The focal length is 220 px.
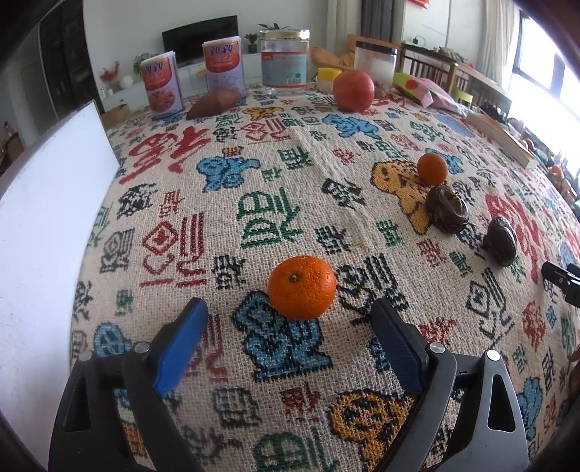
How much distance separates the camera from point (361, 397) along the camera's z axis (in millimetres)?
86

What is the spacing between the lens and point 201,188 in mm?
178

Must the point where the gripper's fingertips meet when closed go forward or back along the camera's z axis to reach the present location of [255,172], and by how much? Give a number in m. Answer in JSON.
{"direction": "forward", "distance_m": 0.058}

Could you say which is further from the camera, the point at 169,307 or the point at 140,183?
the point at 140,183

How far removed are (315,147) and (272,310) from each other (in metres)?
0.167

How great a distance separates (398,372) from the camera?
0.072 metres

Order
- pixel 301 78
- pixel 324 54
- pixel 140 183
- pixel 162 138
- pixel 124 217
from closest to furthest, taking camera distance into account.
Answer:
pixel 124 217 < pixel 140 183 < pixel 162 138 < pixel 301 78 < pixel 324 54

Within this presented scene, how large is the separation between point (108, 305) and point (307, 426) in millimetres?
142

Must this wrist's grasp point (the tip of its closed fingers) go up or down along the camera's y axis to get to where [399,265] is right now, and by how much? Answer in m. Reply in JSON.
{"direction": "up", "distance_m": 0.019}

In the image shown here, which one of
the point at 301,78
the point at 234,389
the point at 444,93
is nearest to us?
the point at 234,389

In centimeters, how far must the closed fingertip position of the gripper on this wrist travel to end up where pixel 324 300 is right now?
3.7

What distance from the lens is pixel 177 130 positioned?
0.860 feet

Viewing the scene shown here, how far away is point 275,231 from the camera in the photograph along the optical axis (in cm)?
14.9

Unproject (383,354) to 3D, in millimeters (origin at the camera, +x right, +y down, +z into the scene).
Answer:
(50, 59, 98)

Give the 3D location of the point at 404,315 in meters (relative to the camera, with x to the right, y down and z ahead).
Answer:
(0.065, 0.042, 0.108)

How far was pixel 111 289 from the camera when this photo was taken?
119 mm

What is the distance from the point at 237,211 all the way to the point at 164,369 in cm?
12.0

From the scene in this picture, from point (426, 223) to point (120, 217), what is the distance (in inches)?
10.26

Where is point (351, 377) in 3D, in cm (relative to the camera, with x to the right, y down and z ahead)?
(3.2, 6.7, 9.2)

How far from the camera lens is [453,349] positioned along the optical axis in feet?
0.306

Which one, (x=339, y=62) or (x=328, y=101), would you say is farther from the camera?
(x=339, y=62)

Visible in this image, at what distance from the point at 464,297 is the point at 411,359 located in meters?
0.088

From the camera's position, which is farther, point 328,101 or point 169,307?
point 328,101

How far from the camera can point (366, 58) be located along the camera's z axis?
0.299 metres

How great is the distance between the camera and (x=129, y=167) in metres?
0.213

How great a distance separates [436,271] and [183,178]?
0.223 metres

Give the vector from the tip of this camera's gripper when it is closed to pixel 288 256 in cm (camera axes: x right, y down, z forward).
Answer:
(0.1, -2.5, 0.5)
